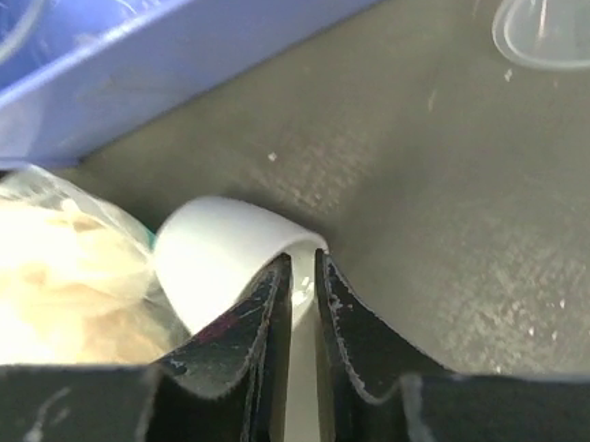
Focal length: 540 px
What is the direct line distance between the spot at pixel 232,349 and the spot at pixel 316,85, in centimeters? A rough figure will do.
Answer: 11 cm
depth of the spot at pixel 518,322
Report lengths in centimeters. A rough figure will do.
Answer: 17 cm
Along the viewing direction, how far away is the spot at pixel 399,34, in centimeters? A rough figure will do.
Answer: 17 cm
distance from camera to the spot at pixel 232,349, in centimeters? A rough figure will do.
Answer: 9 cm
